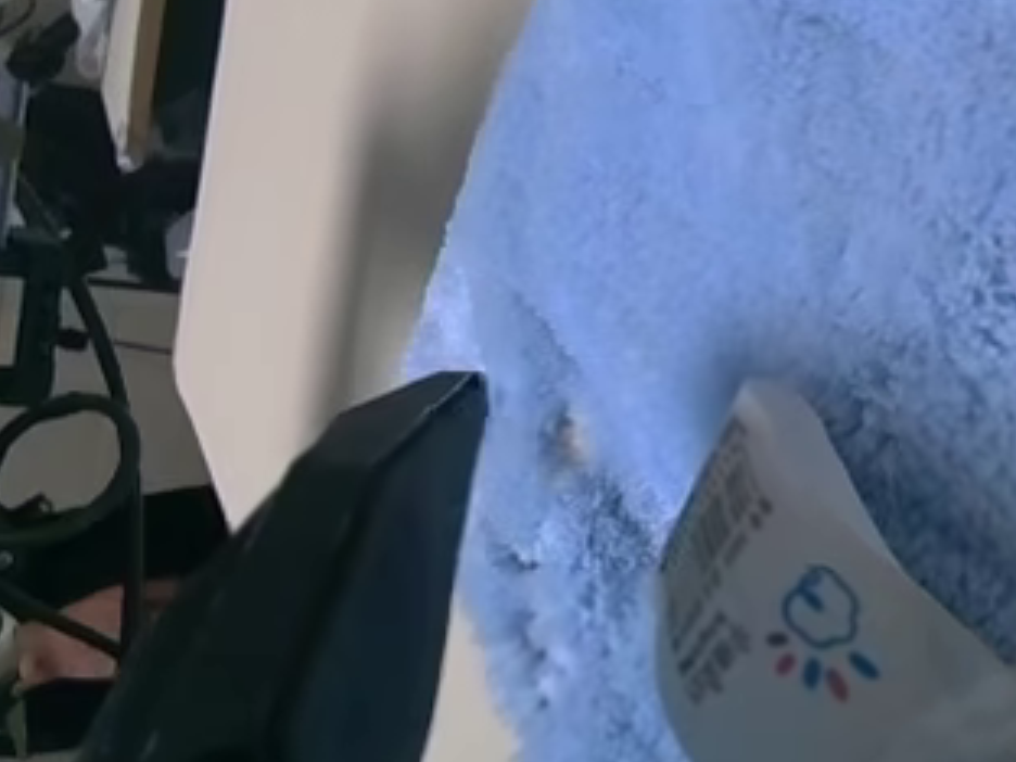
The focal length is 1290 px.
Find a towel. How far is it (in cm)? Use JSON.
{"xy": [972, 83], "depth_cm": 11.1}
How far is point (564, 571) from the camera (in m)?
0.150
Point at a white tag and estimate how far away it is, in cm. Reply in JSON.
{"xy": [805, 646], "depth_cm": 10.4}
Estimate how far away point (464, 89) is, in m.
0.307
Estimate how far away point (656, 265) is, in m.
0.144
